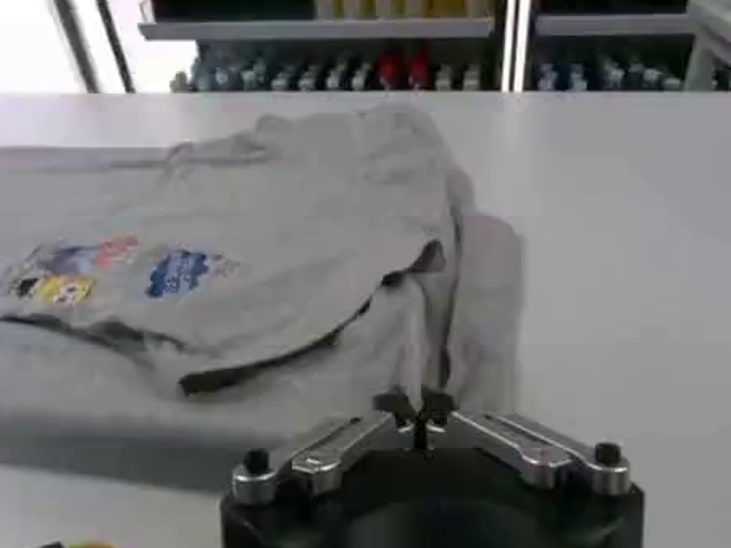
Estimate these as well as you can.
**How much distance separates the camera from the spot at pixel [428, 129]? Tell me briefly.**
Looking through the camera, the spot at pixel [428, 129] is about 491 millimeters away.

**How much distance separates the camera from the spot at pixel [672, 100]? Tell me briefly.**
Looking through the camera, the spot at pixel [672, 100] is about 566 millimeters away.

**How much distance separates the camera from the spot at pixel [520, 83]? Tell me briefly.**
Looking through the camera, the spot at pixel [520, 83] is about 1233 millimeters away.

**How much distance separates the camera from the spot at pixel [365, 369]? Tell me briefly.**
Looking through the camera, the spot at pixel [365, 369] is about 240 millimeters away.

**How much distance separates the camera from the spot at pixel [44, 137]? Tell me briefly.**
Looking through the camera, the spot at pixel [44, 137] is about 603 millimeters away.

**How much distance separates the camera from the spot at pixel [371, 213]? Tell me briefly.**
Looking through the camera, the spot at pixel [371, 213] is about 382 millimeters away.

